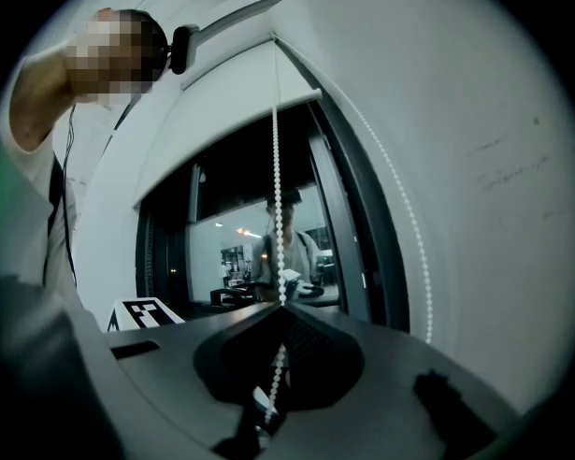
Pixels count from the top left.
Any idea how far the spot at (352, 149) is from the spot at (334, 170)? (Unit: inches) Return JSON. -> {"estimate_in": 2}
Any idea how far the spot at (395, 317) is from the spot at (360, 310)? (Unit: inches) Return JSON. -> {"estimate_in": 2}
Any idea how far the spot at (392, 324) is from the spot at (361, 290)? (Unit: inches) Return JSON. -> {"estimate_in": 3}
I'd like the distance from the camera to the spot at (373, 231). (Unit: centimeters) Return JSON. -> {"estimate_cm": 18}
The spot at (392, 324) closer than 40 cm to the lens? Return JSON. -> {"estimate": true}
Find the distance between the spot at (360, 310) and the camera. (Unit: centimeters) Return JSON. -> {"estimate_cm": 20}
